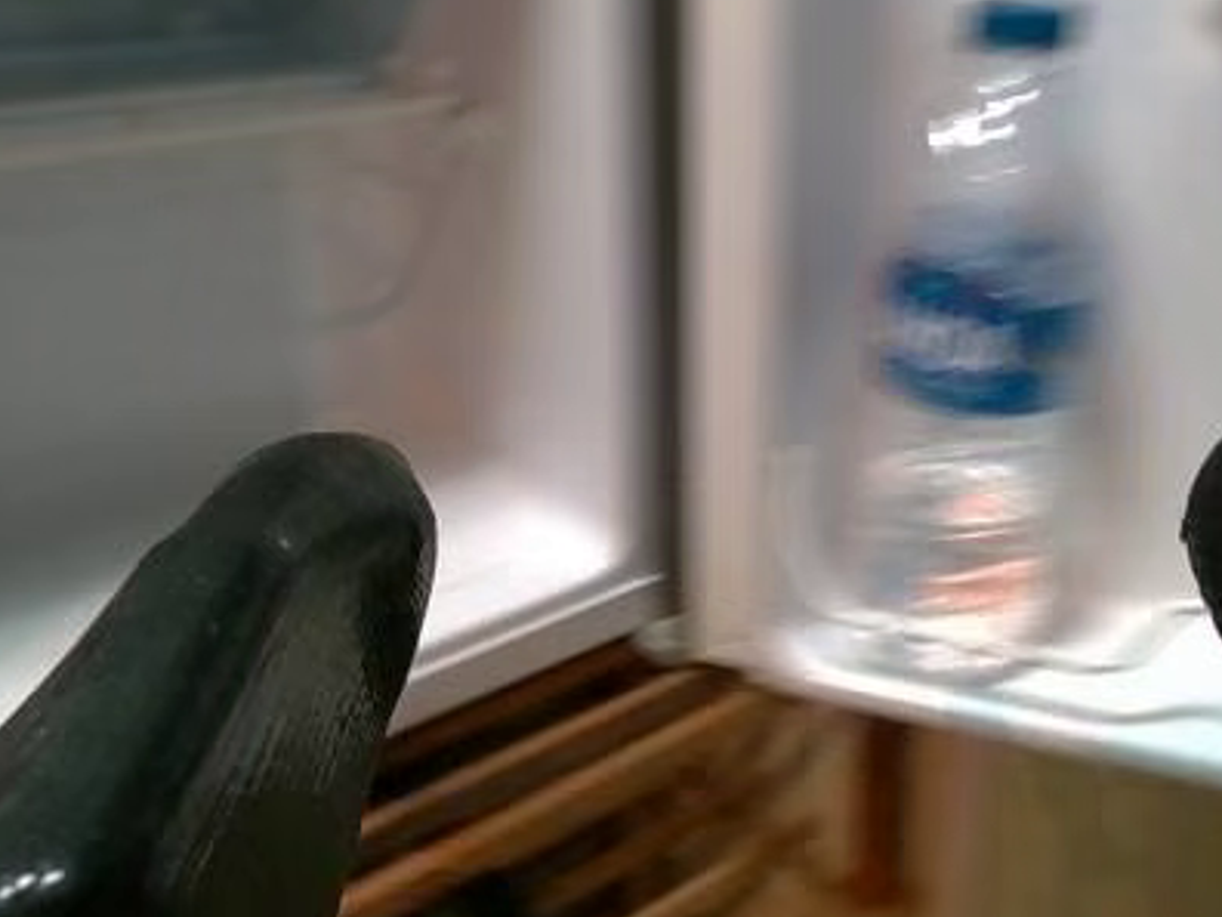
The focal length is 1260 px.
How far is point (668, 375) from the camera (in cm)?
47.3
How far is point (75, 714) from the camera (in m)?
0.062
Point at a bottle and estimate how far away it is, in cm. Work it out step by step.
Position in the image: (985, 282)
Endpoints: (949, 675), (1011, 2)
Size in the image = √((1011 − 949)² + (675 − 2)²) = 676 px
Real size ≈ 20.9 cm
Depth = focal length × real size ÷ size in the image = 1260 × 20.9 ÷ 676 = 39.0 cm
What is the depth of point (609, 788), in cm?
46.9
